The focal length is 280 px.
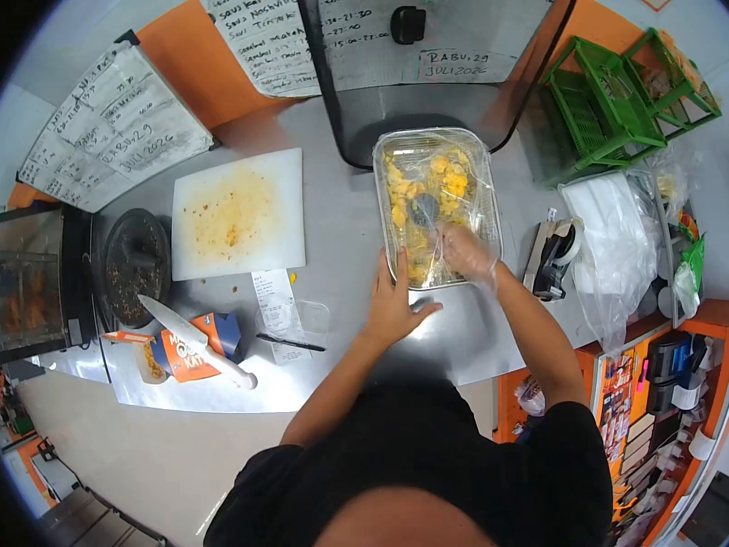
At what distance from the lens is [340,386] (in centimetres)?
39.7

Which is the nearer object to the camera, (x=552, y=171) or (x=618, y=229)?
(x=618, y=229)

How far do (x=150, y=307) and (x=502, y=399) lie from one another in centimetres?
151.6

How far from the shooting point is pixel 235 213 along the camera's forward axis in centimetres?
53.7

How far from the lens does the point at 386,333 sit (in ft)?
1.461

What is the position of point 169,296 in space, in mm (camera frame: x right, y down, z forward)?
(-479, 55, 559)

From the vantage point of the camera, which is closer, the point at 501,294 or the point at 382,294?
the point at 501,294

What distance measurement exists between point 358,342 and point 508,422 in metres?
1.292

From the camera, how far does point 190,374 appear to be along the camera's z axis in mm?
494

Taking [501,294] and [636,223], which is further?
[636,223]

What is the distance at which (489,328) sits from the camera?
21.20 inches

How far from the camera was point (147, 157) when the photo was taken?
0.490 m

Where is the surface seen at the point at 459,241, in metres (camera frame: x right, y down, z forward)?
(0.153, -0.052, 0.432)

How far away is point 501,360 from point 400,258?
32.1cm

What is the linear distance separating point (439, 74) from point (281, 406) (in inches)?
32.47

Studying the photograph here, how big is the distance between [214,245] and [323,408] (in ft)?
1.319

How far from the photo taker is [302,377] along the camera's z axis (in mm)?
547

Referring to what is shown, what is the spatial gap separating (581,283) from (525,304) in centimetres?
27.1

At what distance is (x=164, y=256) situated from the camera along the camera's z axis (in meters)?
0.504

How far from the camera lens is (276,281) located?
1.791ft

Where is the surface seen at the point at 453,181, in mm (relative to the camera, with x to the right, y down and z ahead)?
(169, -180, 501)

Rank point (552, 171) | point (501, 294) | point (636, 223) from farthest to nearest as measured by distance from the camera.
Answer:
point (552, 171) > point (636, 223) > point (501, 294)

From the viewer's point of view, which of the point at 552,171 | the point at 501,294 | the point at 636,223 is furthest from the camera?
the point at 552,171
